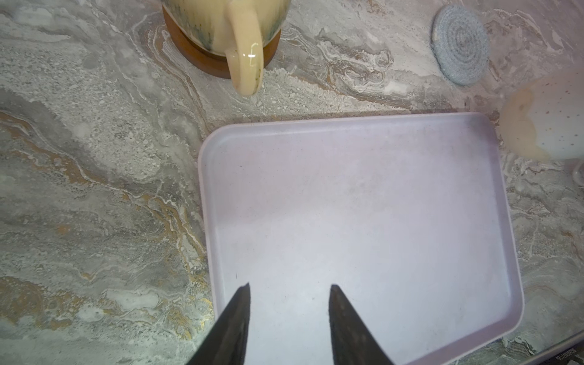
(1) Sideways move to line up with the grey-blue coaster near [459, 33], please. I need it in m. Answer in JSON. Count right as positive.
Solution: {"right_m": 0.239}
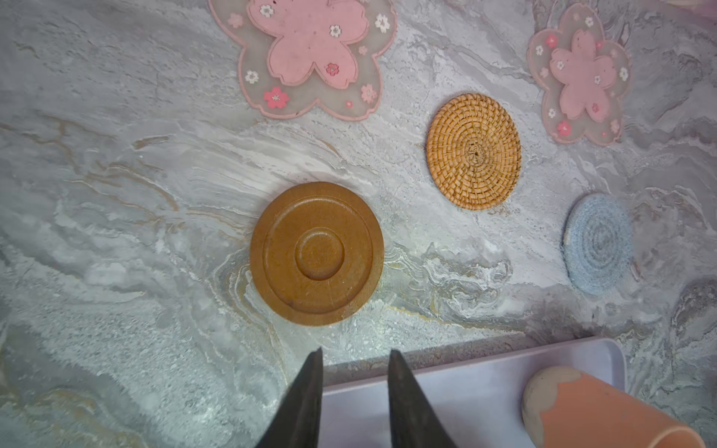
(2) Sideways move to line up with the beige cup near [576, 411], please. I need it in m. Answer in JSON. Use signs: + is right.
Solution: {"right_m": 0.190}
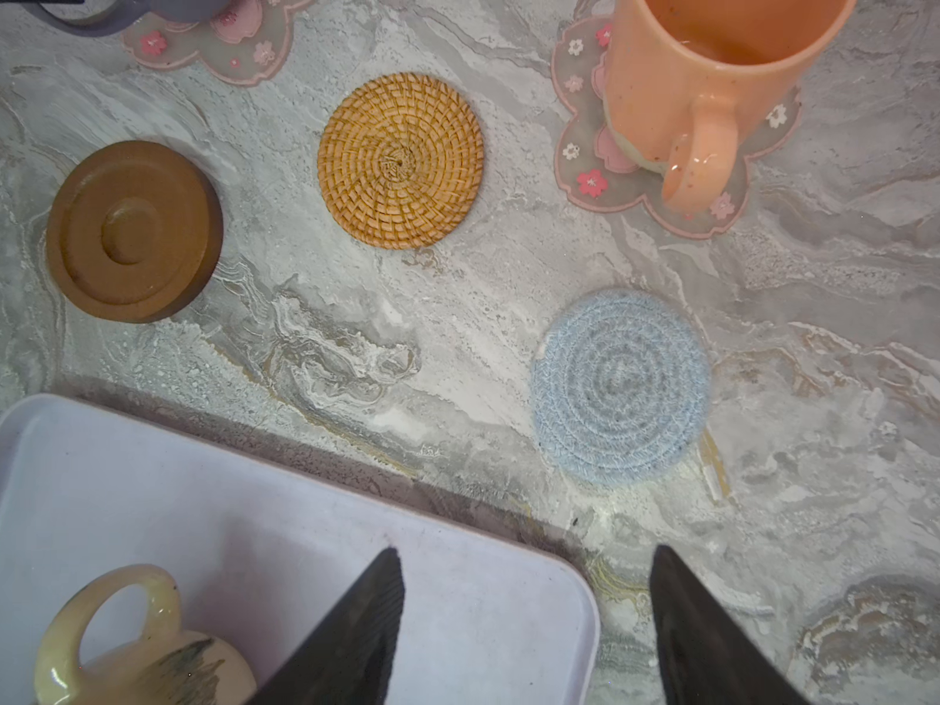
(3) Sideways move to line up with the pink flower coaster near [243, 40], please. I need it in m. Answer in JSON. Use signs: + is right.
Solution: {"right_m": -0.190}
